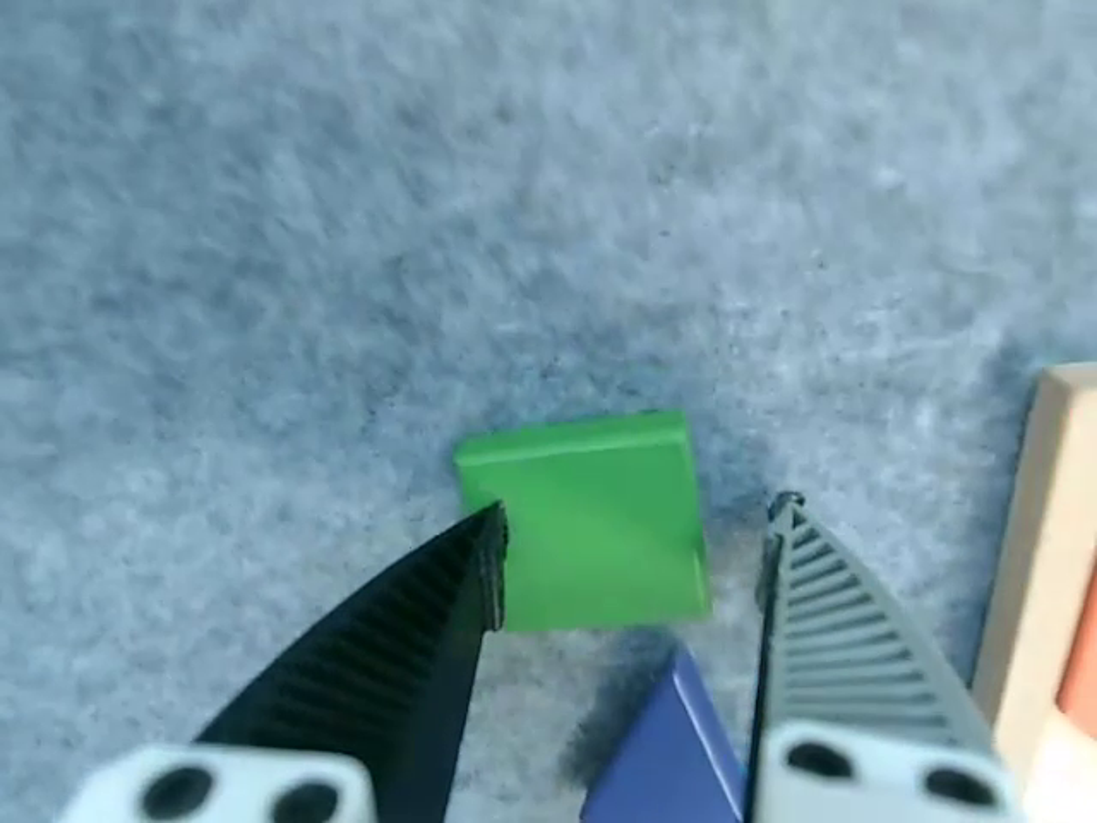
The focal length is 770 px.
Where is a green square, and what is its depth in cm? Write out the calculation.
Location: (593, 522)
Edges: (510, 535), (699, 512)
Span in the image = √((699 - 510)² + (535 - 512)²) = 190 px
Actual span ≈ 2.8 cm
Depth = focal length · actual span / span in the image = 770 · 2.8 / 190 = 11.3 cm
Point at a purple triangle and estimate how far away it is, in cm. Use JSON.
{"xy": [674, 768], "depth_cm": 13.5}
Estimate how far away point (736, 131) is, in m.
0.09
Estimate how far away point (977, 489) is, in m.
0.12
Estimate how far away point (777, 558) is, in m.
0.11
